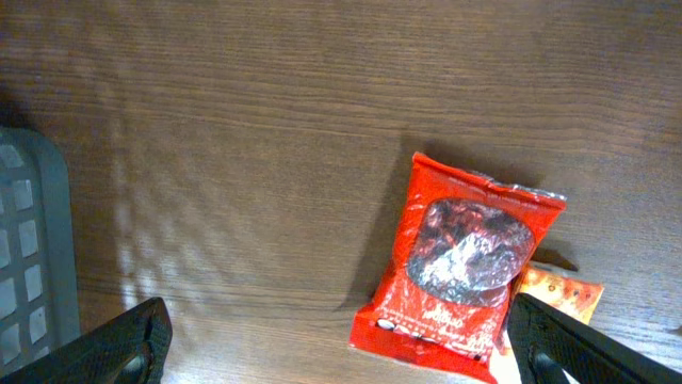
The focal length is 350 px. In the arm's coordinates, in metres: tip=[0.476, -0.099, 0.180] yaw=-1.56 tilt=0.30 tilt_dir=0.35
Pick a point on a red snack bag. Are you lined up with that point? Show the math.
Red snack bag: at (476, 222)
Where the gripper would land: (365, 194)
Gap right in the image ≈ 0.081 m
Gap up in the image ≈ -0.014 m
Image right, in the arm's axes = (cos(yaw), sin(yaw)) = (cos(-1.56), sin(-1.56)) = (0.011, -1.000)
Image up, in the arm's axes = (-sin(yaw), cos(yaw)) = (1.000, 0.011)
Move = gap right * image right + gap up * image up = 0.081 * (0.011, -1.000) + (-0.014) * (1.000, 0.011) = (-0.013, -0.081) m
New position = tip + move = (0.476, -0.099) + (-0.013, -0.081) = (0.463, -0.180) m
Length of the move = sqrt((-0.013)^2 + (-0.081)^2) = 0.082 m
Lined up (within 0.02 m)? 0.082 >= 0.02, so no
